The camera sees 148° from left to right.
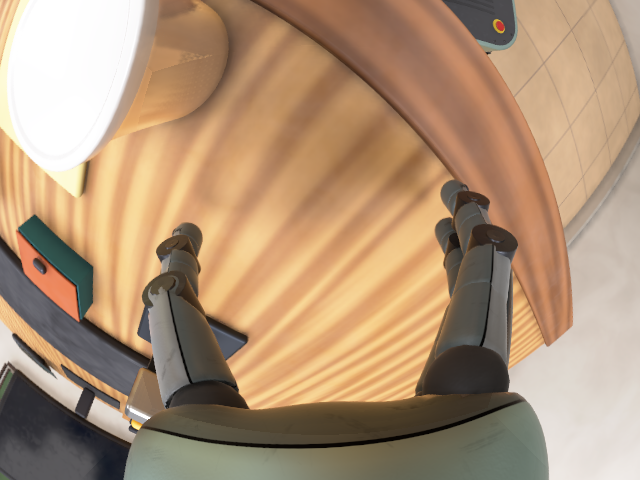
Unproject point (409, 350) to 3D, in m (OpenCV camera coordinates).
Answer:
(0.116, 0.143, 0.284)

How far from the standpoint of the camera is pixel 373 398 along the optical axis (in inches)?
14.78

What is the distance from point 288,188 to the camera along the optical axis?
0.543 feet

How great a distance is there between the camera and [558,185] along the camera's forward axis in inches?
36.73

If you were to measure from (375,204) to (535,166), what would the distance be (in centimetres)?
14.5

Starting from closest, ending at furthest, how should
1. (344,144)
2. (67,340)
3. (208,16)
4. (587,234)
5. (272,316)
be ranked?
(208,16) → (344,144) → (272,316) → (67,340) → (587,234)

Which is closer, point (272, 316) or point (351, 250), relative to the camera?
point (351, 250)

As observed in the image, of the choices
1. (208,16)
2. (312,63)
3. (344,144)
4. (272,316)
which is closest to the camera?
(208,16)

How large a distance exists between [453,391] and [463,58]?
0.170 metres

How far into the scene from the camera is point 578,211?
1.021 metres

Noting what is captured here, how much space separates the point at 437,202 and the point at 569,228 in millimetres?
1807

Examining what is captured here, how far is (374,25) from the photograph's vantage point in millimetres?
100

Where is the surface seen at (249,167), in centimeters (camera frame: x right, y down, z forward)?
(-4.7, -4.8, 15.6)

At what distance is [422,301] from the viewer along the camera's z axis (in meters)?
0.232

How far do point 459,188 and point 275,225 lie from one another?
126mm

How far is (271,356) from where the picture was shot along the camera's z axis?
0.280m

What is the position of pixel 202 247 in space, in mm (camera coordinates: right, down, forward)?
(-97, 6, 190)

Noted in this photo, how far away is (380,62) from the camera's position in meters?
0.113

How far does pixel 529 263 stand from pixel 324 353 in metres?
0.259

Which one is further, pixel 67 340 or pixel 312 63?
pixel 67 340

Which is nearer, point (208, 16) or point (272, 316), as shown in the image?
point (208, 16)

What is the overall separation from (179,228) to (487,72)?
213 mm

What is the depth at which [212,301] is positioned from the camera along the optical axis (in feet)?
0.737
